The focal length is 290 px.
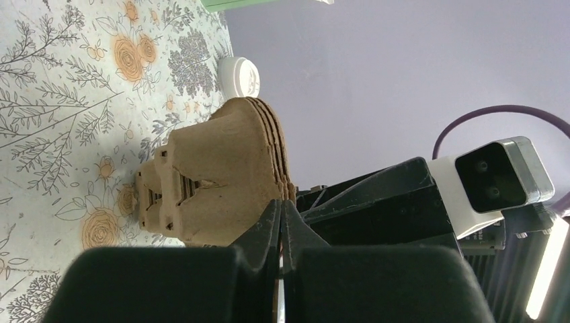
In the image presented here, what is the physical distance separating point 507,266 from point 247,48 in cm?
384.7

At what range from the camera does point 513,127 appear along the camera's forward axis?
2.237ft

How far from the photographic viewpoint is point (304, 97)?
0.74m

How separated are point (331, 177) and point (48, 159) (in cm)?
70.5

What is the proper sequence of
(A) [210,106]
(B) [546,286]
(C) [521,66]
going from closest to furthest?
(A) [210,106] → (C) [521,66] → (B) [546,286]

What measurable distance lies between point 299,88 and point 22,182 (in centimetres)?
62.1

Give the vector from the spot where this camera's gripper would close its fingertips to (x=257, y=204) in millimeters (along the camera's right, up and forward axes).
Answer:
(-14, -3, 13)

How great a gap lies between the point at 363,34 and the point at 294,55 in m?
0.17

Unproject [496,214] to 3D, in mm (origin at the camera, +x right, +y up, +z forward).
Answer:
(144, -34, 196)

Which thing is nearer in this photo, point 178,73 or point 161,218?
point 161,218

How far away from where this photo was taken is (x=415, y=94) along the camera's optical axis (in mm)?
701

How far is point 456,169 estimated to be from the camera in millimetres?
208

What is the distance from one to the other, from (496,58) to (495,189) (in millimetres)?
621

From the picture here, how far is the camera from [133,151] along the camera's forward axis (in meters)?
0.29

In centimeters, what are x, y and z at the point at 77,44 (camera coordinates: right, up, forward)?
(-17.0, 9.8, 23.2)

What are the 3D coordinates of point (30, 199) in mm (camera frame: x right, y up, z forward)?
(-166, -23, 186)

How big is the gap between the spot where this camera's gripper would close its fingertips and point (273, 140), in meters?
0.04

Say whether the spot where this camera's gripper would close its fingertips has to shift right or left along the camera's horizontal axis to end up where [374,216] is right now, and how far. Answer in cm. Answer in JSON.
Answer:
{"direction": "right", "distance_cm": 6.1}

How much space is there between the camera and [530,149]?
0.18m

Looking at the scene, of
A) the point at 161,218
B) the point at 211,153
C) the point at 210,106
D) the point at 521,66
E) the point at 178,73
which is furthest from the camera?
the point at 521,66

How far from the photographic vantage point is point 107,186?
0.823 feet

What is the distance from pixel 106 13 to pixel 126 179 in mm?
156

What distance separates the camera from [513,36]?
62.1cm

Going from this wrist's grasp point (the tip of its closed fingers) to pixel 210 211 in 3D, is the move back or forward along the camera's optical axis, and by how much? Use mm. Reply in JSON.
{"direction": "forward", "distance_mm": 27}

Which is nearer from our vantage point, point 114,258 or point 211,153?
point 114,258

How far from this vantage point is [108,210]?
24.9cm

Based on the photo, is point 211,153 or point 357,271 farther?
point 211,153
